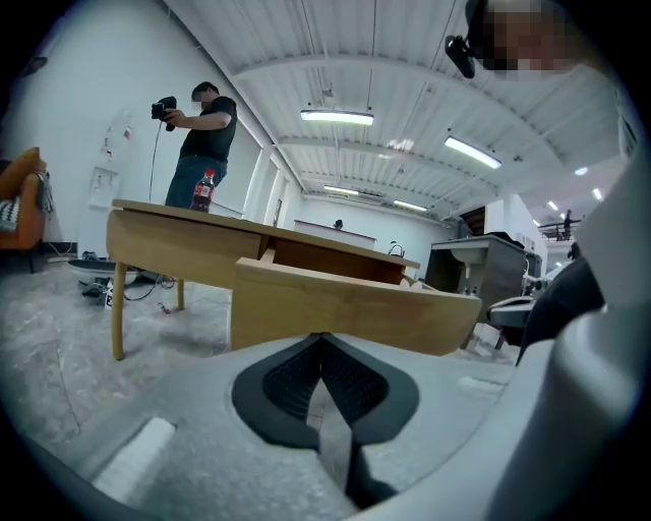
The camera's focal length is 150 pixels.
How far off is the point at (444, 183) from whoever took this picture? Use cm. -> 332.7 cm
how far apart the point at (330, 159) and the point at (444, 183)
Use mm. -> 3231 mm
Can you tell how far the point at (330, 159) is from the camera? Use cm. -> 385.1 cm
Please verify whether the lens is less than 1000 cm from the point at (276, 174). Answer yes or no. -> Yes
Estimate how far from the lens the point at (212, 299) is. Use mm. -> 833 mm
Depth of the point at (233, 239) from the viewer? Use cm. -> 25.4 cm
